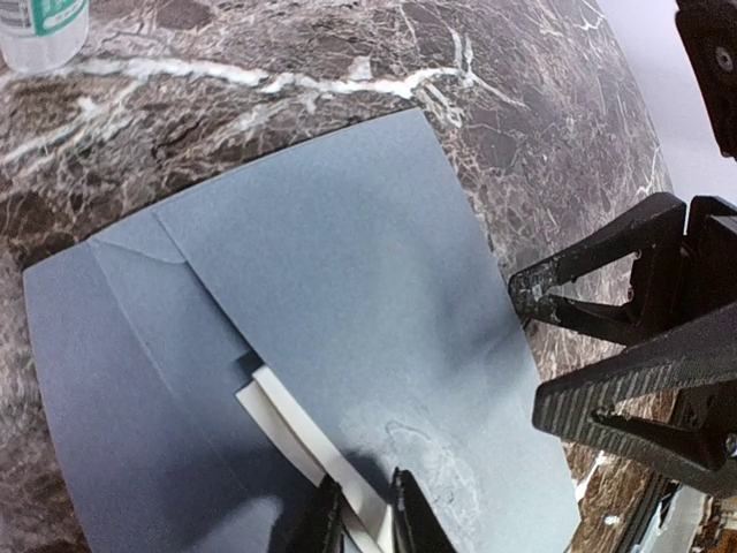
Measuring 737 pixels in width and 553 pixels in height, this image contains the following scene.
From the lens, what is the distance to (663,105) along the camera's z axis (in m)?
0.388

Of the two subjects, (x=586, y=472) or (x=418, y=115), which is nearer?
(x=418, y=115)

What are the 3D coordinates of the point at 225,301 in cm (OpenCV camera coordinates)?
(-3.0, 0.5, 8.4)

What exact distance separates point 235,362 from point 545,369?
0.131 metres

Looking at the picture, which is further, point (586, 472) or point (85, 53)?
point (586, 472)

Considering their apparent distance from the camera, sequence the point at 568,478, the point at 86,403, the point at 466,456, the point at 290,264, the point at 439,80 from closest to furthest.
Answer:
the point at 86,403
the point at 290,264
the point at 466,456
the point at 439,80
the point at 568,478

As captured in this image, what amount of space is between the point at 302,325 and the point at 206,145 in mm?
50

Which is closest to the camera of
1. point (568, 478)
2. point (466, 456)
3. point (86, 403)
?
point (86, 403)

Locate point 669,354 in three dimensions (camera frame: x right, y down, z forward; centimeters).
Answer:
(7.3, 1.8, 7.2)

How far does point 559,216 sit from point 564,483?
0.433 ft

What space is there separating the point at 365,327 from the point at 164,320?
1.99 inches

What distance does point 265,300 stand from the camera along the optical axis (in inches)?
3.52

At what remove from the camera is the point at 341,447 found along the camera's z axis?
0.094m

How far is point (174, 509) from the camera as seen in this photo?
0.232 feet

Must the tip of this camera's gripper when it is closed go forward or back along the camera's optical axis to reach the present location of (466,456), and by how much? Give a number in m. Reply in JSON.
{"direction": "forward", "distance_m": 0.026}

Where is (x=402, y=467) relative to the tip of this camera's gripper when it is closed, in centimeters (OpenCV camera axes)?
(1.0, 0.0, 1.1)

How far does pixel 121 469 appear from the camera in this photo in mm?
66

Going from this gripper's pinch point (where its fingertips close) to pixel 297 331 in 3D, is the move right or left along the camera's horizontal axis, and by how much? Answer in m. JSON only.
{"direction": "left", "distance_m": 0.017}

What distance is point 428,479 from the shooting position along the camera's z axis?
108 millimetres

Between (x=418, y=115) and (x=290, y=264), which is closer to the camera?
(x=290, y=264)

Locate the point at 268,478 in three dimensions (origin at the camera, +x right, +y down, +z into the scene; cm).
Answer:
(-2.1, 4.7, 8.4)

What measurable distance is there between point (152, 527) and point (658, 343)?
125mm

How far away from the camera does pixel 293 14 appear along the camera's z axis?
0.105 m

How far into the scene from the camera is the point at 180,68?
8.5cm

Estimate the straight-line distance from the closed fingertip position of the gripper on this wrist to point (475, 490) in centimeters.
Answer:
5.0

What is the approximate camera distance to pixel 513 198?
15.4 centimetres

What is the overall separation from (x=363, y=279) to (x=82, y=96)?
0.086 meters
